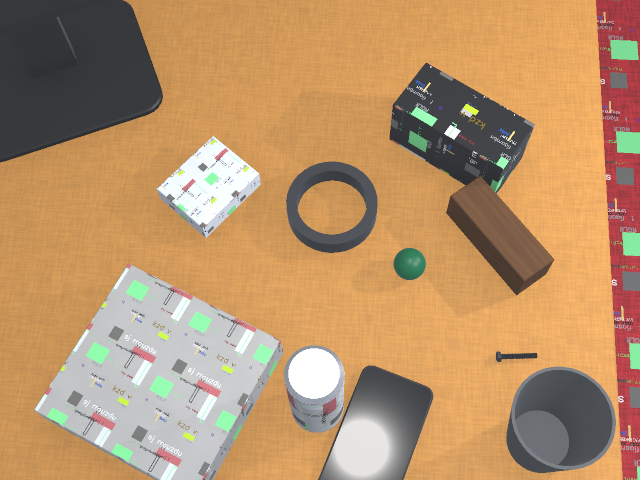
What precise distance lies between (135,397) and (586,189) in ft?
1.747

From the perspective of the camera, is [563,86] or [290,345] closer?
[290,345]

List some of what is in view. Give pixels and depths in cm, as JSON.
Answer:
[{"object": "box", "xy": [161, 379], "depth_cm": 88.4}]

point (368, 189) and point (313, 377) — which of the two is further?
point (368, 189)

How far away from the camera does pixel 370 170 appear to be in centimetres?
102.1

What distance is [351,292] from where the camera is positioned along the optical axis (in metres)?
0.965

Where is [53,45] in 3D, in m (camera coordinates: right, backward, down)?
(-0.301, -1.027, -0.220)

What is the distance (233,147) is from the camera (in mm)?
1036

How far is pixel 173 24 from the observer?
3.622ft

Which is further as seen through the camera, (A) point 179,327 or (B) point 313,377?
(A) point 179,327

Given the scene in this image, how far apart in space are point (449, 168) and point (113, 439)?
45.4 cm

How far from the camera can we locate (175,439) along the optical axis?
2.824ft

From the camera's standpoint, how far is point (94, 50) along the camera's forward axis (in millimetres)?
1080

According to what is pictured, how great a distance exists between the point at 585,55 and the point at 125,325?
0.615 metres

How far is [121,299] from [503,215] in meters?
0.401

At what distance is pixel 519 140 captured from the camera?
94.5cm

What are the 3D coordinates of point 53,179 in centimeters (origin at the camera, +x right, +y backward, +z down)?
(-30.0, -102.5, -6.8)

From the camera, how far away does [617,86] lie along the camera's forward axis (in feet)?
6.986
